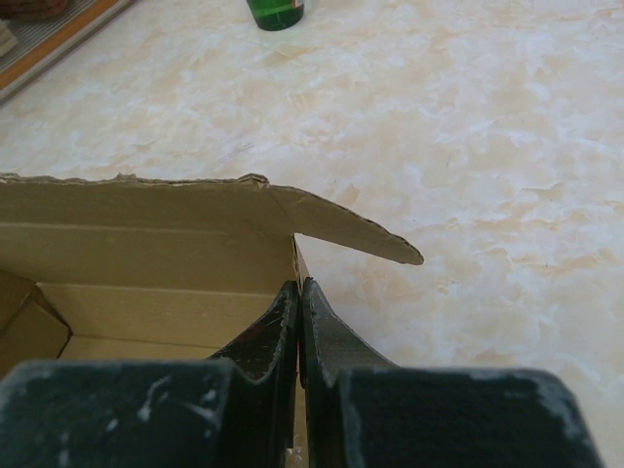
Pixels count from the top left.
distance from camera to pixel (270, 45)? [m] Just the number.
0.425

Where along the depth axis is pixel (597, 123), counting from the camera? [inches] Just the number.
11.4

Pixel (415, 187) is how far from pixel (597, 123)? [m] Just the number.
0.149

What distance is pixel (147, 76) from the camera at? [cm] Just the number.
43.6

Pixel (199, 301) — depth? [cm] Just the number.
21.3

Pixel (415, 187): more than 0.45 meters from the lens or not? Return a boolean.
False

